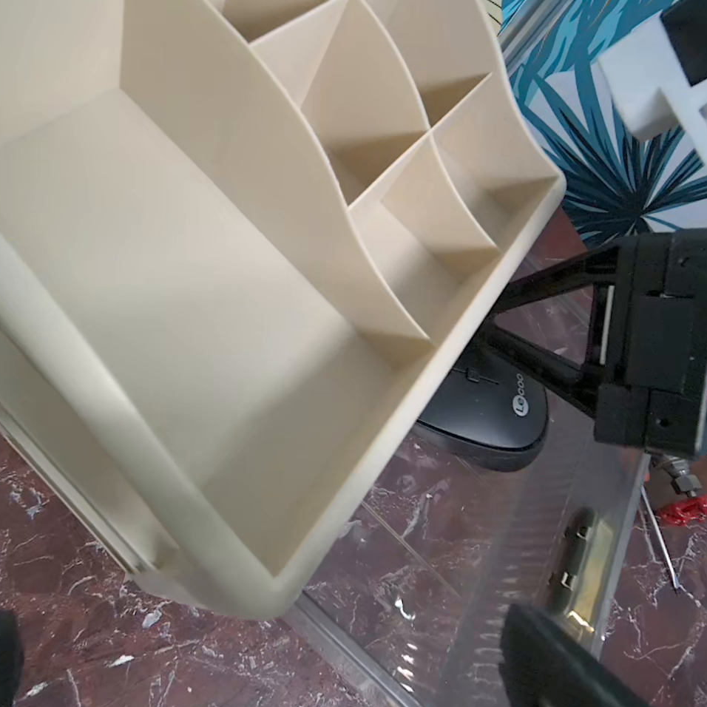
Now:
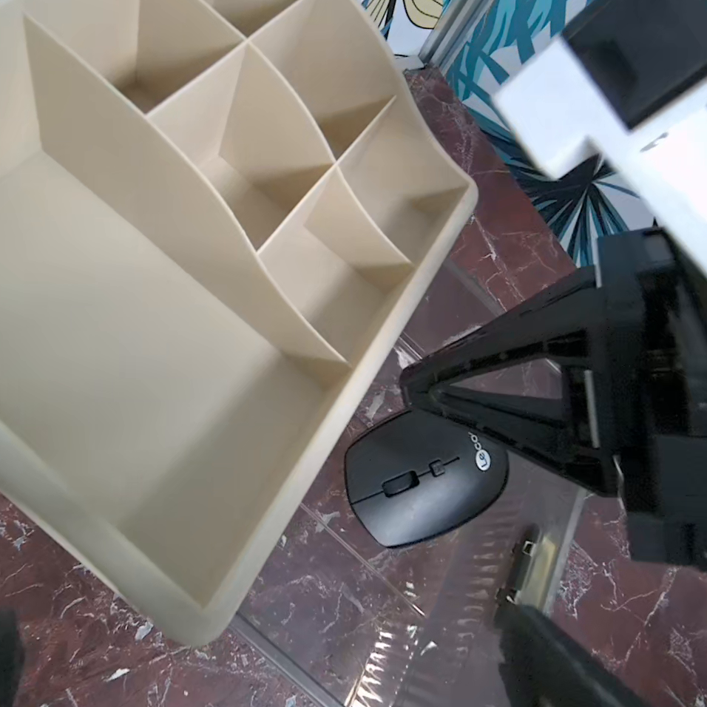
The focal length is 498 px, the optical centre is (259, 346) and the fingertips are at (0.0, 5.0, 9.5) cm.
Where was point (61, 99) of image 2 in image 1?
[155, 23]
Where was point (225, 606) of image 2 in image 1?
[297, 580]
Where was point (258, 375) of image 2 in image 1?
[329, 348]
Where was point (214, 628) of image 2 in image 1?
[281, 601]
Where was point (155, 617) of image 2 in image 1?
[215, 586]
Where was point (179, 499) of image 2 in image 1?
[242, 464]
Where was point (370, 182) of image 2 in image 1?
[454, 162]
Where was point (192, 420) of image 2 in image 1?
[263, 381]
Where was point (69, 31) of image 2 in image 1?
out of view
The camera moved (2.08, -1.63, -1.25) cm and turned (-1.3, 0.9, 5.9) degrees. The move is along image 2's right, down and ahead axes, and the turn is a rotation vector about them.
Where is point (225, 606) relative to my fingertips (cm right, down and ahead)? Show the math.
Same point in image 1: (297, 580)
Lens distortion: small
Corrected for the turn = (297, 580) rotated by (1.3, -0.9, -5.9) degrees = (312, 561)
Parallax in x = 312 − 225 = 87 px
Pixels from centre = 312 − 259 = 53 px
Depth = (focal length × move right − pixels from centre × move ahead) / parallax = (498 × 2.08 − 53 × (-1.25)) / 87 = (1035.84 − (-66.25)) / 87 = 1102.09 / 87 = 12.7 cm
Right of the camera ≈ -0.9 cm
Down from the camera ≈ 6.3 cm
From the fingertips = (right, down, depth) − fingertips = (-0.9, 6.3, 12.7) − (0.0, 5.0, 9.5) = (-0.9, 1.3, 3.2) cm
Would closing now pinch that exact spot? no
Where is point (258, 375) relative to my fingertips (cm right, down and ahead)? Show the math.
Same point in image 1: (329, 348)
Lens distortion: small
Corrected for the turn = (329, 348) rotated by (1.3, -0.9, -5.9) degrees = (320, 330)
Parallax in x = 320 − 258 = 62 px
Pixels from centre = 320 − 259 = 61 px
Depth = (focal length × move right − pixels from centre × move ahead) / parallax = (498 × 2.08 − 61 × (-1.25)) / 62 = (1035.84 − (-76.25)) / 62 = 1112.09 / 62 = 17.9 cm
Right of the camera = (x − centre x) × depth / focal length = (258 − 259) × 17.9 / 498 = 0.0 cm
Down from the camera = (y − centre y) × depth / focal length = (375 − 346) × 17.9 / 498 = 1.0 cm
From the fingertips = (right, down, depth) − fingertips = (0.0, 1.0, 17.9) − (0.0, 5.0, 9.5) = (0.0, -4.0, 8.4) cm
Would closing now pinch that exact spot? no
